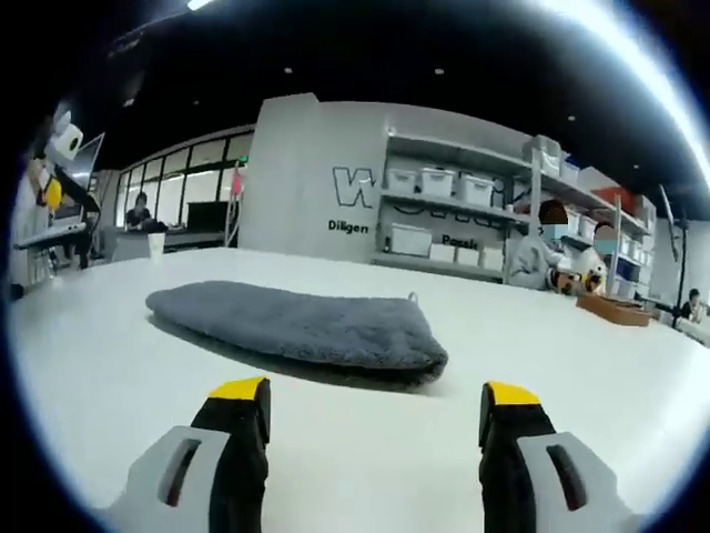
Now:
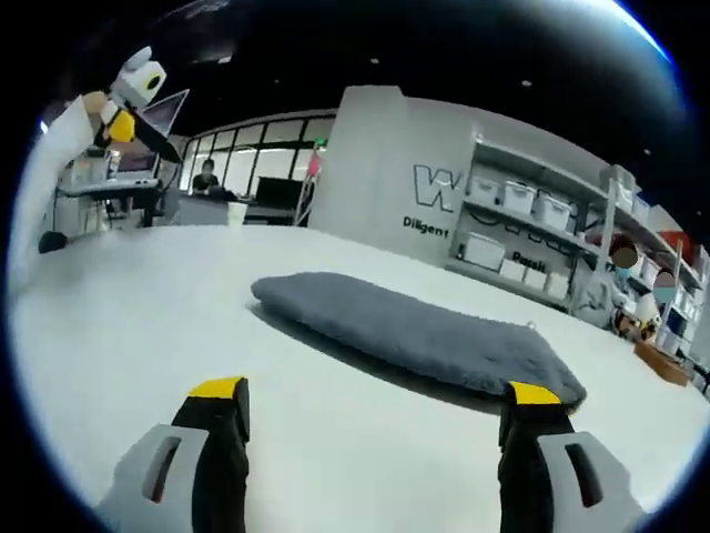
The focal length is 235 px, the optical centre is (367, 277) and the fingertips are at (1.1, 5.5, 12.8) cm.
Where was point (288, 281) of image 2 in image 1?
[175, 292]
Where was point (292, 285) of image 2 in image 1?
[177, 296]
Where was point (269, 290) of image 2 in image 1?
[159, 302]
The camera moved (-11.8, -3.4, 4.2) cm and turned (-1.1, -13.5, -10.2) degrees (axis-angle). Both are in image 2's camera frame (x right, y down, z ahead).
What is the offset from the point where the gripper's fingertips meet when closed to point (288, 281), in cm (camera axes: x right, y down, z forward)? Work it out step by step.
Same point in image 1: (175, 292)
Lens distortion: too large to triangulate
Depth ≈ 27.2 cm
Right of the camera ≈ -9.5 cm
Down from the camera ≈ 0.5 cm
Offset = (right, down, depth) - fingertips = (-9.5, 0.5, 27.2) - (1.1, 5.5, 12.8) = (-10.6, -5.0, 14.4) cm
Between the fingers? no
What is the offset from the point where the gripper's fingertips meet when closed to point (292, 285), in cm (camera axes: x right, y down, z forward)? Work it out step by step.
Same point in image 1: (177, 296)
Lens distortion: too large to triangulate
Depth ≈ 26.3 cm
Right of the camera ≈ -8.8 cm
Down from the camera ≈ 1.0 cm
Offset = (right, down, depth) - fingertips = (-8.8, 1.0, 26.3) - (1.1, 5.5, 12.8) = (-9.9, -4.5, 13.5) cm
Between the fingers? no
